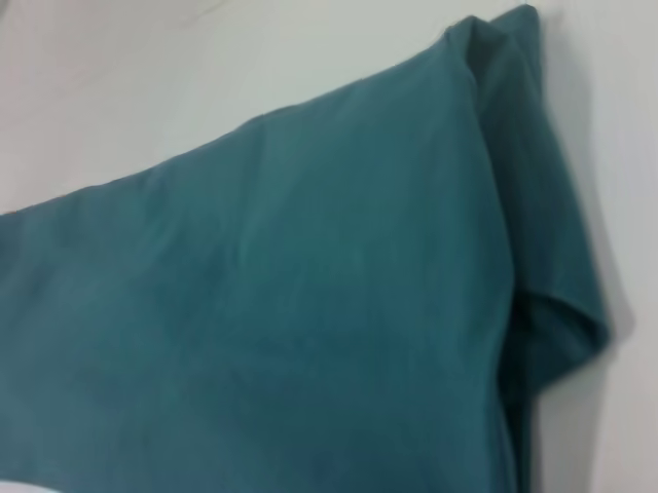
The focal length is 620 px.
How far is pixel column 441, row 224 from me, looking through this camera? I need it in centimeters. 26.1 cm
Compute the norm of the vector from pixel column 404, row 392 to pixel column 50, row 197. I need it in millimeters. 427 mm
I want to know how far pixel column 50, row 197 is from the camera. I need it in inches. 21.7 in
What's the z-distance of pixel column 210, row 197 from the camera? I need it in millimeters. 392 mm
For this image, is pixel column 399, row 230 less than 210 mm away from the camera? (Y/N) N
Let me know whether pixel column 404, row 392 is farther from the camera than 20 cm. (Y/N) Y
